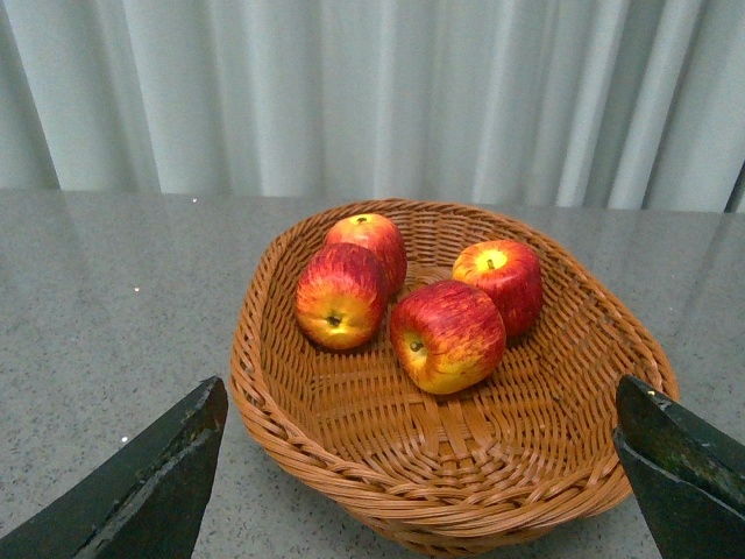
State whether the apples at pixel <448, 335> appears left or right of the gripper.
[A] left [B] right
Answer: B
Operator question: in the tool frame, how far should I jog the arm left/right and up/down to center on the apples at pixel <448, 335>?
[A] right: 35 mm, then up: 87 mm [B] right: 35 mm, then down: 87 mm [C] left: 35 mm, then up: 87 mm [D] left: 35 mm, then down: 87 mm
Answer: B
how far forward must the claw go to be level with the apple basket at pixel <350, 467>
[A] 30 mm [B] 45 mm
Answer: B
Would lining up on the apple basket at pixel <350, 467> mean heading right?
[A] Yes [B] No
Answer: B
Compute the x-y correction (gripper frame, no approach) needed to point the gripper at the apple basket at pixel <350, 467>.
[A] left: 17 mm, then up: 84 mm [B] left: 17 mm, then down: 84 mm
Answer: B
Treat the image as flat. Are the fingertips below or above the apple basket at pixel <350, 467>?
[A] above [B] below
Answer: A
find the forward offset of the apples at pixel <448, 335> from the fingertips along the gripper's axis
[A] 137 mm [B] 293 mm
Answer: A
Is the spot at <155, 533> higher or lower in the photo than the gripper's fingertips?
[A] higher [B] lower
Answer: B
